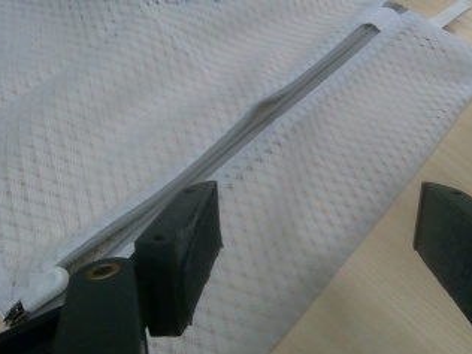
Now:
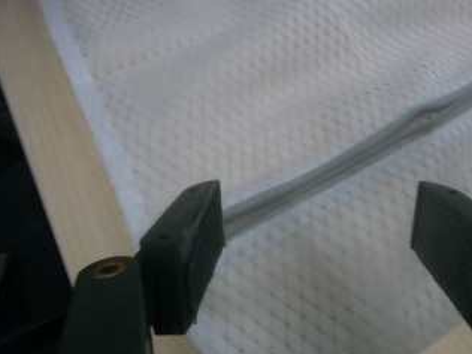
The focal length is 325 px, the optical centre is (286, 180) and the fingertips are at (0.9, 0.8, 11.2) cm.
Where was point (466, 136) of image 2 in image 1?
[306, 118]
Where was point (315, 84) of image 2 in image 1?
[165, 102]
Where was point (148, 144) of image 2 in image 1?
out of view
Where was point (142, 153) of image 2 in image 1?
out of view
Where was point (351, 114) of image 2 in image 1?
[200, 122]
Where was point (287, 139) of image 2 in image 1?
[144, 160]
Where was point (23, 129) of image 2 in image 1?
out of view
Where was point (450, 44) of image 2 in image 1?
[283, 41]
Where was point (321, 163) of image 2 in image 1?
[178, 174]
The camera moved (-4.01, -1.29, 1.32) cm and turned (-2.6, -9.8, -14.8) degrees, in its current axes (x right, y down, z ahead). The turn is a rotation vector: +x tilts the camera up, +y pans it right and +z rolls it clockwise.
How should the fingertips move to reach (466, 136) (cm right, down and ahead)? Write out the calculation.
In image 1: (306, 118)
Lens distortion: small
With the camera's turn undone = (306, 118) rotated by (2.6, 9.8, 14.8) degrees = (381, 115)
Shift in x = 381 - 466 = -85 px
Pixels from centre = 381 - 286 = 95 px
Depth = (focal length * move right - pixels from centre * move ahead) / shift = (325 * (-4.01) - 95 * 1.32) / (-85) = (-1303.25 - 125.4) / (-85) = -1428.65 / (-85) = 16.8 cm
Right of the camera = (x - centre x) * depth / focal length = (466 - 286) * 16.8 / 325 = 9.3 cm
Down from the camera = (y - centre y) * depth / focal length = (136 - 180) * 16.8 / 325 = -2.3 cm
From the fingertips = (right, down, depth) - fingertips = (9.3, -2.3, 16.8) - (0.9, 0.8, 11.2) = (8.4, -3.1, 5.6) cm
Is that point where the fingertips would close? no
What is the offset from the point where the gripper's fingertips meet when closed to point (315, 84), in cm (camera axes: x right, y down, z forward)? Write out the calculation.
In image 1: (165, 102)
Lens distortion: small
With the camera's turn undone = (165, 102) rotated by (2.6, 9.8, 14.8) degrees = (248, 69)
Shift in x = 248 - 315 = -67 px
Pixels from centre = 248 - 286 = -38 px
Depth = (focal length * move right - pixels from centre * move ahead) / shift = (325 * (-4.01) - (-38) * 1.32) / (-67) = (-1303.25 - (-50.16)) / (-67) = -1253.09 / (-67) = 18.7 cm
Right of the camera = (x - centre x) * depth / focal length = (315 - 286) * 18.7 / 325 = 1.7 cm
Down from the camera = (y - centre y) * depth / focal length = (84 - 180) * 18.7 / 325 = -5.5 cm
From the fingertips = (right, down, depth) - fingertips = (1.7, -5.5, 18.7) - (0.9, 0.8, 11.2) = (0.8, -6.3, 7.5) cm
Is that point where the fingertips would close? no
